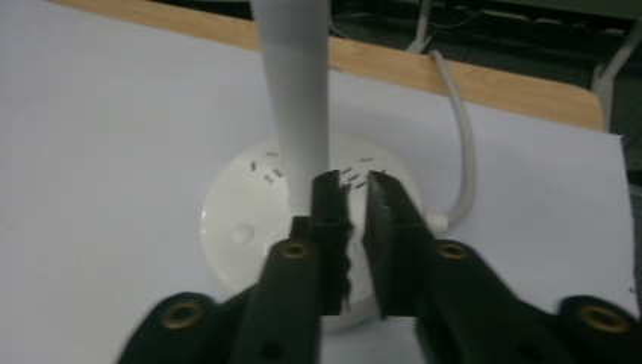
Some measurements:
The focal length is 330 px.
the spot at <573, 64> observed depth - 152.6cm.
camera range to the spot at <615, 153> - 22.6cm.
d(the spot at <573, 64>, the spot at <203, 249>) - 193.3cm.
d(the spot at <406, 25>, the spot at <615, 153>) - 170.8cm.
